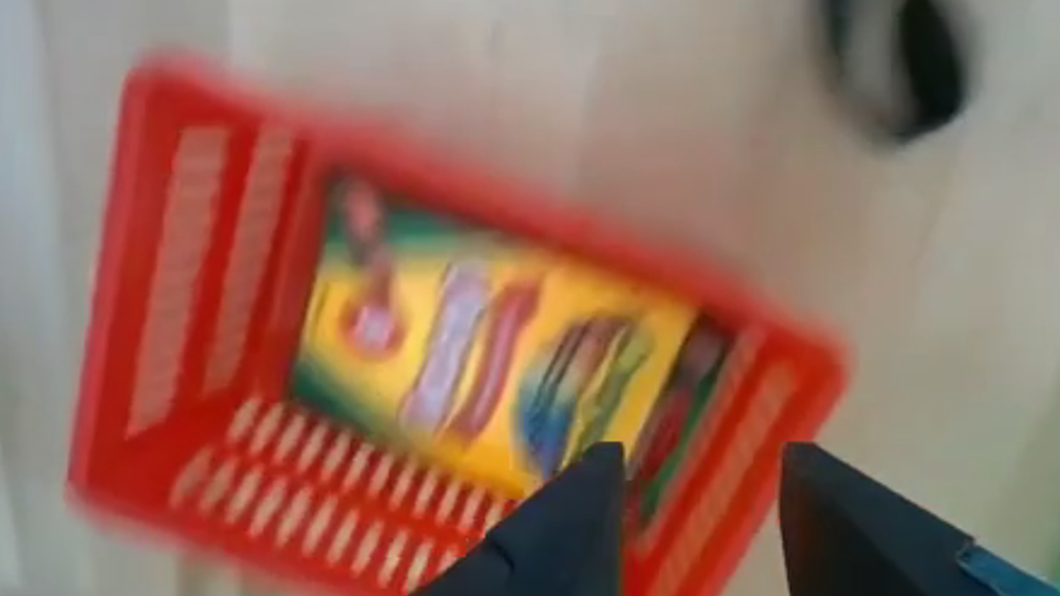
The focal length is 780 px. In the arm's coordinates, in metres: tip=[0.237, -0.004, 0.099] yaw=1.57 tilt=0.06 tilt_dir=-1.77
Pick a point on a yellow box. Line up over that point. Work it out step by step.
Yellow box: at (491, 360)
Spot straight below the gripper: (691, 286)
Offset right in the picture ≈ -0.054 m
Offset up in the picture ≈ -0.021 m
Picture right, in the arm's axes = (cos(yaw), sin(yaw)) = (cos(1.57), sin(1.57)) = (0.001, 1.000)
Picture up, in the arm's axes = (-sin(yaw), cos(yaw)) = (-1.000, 0.001)
Move = offset right × picture right + offset up × picture up = -0.054 × (0.001, 1.000) + (-0.021) × (-1.000, 0.001) = (0.021, -0.054) m
Goal = tip + move = (0.237, -0.004) + (0.021, -0.054) = (0.258, -0.058) m
Length of the move = √(0.021² + (-0.054)²) = 0.058 m
Already lined up (within 0.02 m)? 0.058 ≥ 0.02, so no
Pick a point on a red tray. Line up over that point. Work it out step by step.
Red tray: at (211, 384)
Spot straight below the gripper: (691, 286)
Offset right in the picture ≈ -0.130 m
Offset up in the picture ≈ -0.026 m
Picture right, in the arm's axes = (cos(yaw), sin(yaw)) = (cos(1.57), sin(1.57)) = (0.001, 1.000)
Picture up, in the arm's axes = (-sin(yaw), cos(yaw)) = (-1.000, 0.001)
Move = offset right × picture right + offset up × picture up = -0.130 × (0.001, 1.000) + (-0.026) × (-1.000, 0.001) = (0.026, -0.130) m
Goal = tip + move = (0.237, -0.004) + (0.026, -0.130) = (0.263, -0.134) m
Length of the move = √(0.026² + (-0.130)²) = 0.133 m
Already lined up (within 0.02 m)? 0.133 ≥ 0.02, so no
